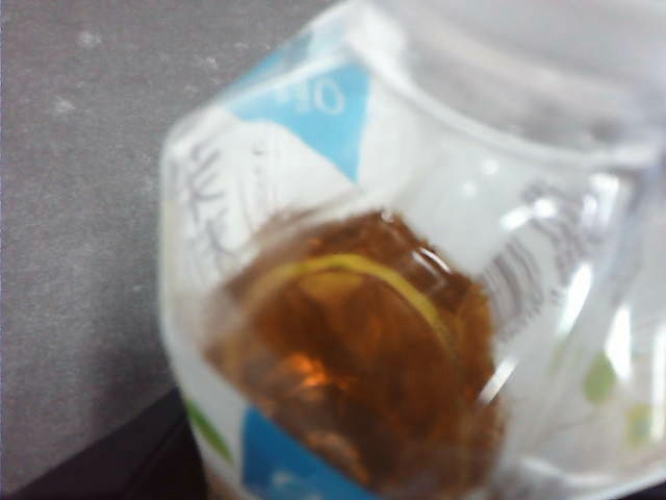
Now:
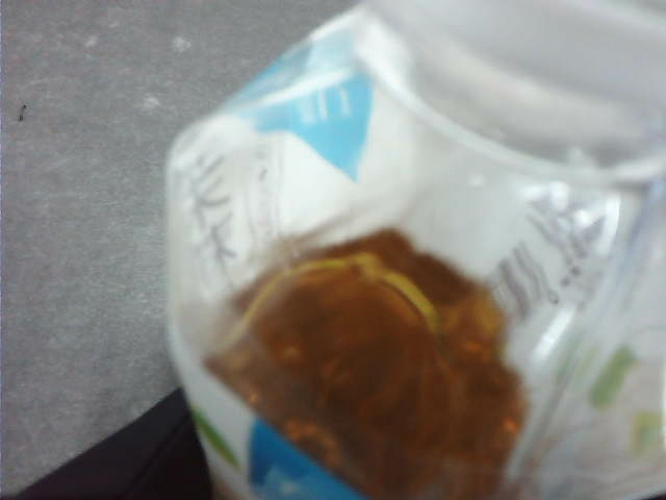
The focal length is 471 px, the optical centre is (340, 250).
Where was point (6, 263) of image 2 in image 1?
out of view
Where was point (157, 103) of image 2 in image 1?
[67, 106]
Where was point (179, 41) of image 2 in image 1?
[82, 35]
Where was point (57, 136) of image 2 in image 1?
out of view
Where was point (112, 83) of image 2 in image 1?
[10, 87]
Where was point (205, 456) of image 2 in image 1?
on the gripper
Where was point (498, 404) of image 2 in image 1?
on the gripper
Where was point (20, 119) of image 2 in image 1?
out of view
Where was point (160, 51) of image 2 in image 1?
[62, 48]
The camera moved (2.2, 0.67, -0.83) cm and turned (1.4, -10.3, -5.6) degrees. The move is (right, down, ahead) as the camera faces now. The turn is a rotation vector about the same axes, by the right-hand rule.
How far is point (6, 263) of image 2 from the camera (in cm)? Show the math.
In image 1: out of view, so can't triangulate
Estimated depth ≈ 24.1 cm
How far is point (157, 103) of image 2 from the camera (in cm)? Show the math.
In image 1: (67, 106)
Lens distortion: small
Without the rotation = (67, 106) rotated by (-1.4, 10.3, 5.6) degrees = (185, 109)
Disparity in x = 185 − 157 = 28 px
Pixels from centre = 185 − 340 = -155 px
Depth = (focal length × move right − pixels from centre × move ahead) / disparity = (471 × 2.2 − (-155) × (-0.83)) / 28 = (1036.2 − 128.65) / 28 = 907.55 / 28 = 32.4 cm
